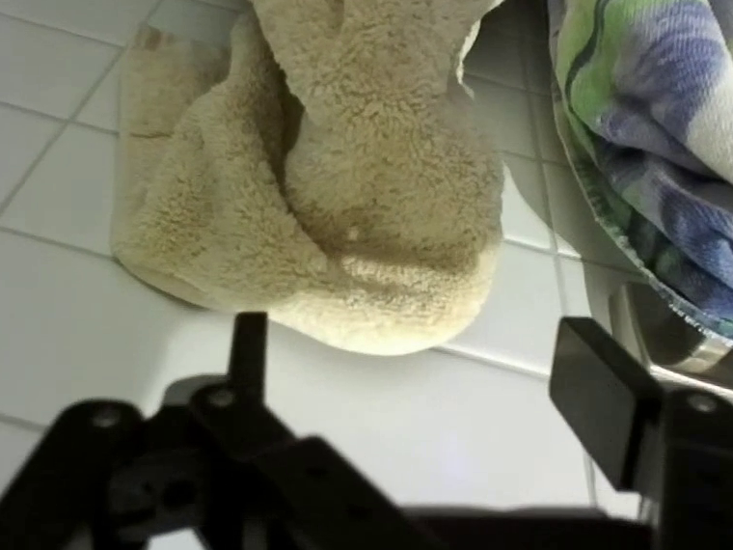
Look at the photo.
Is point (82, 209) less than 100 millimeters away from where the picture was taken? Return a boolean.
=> False
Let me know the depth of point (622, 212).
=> Roughly 303 millimeters.
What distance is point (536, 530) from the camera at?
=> Roughly 96 millimeters.
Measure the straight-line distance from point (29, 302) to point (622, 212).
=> Roughly 232 millimeters.
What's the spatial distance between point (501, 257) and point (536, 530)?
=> Roughly 228 millimeters.
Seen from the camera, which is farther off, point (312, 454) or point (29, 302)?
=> Point (29, 302).
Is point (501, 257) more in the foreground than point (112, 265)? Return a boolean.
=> False
